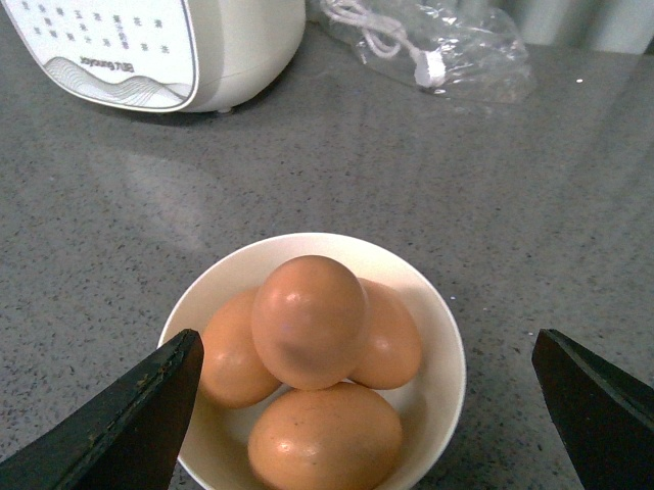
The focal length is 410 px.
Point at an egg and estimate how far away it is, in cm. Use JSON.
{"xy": [332, 438], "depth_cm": 13.5}
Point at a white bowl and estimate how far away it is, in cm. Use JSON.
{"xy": [202, 454], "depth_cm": 13.6}
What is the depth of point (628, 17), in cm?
44.8
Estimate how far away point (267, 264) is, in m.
0.188
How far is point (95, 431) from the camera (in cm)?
6.7
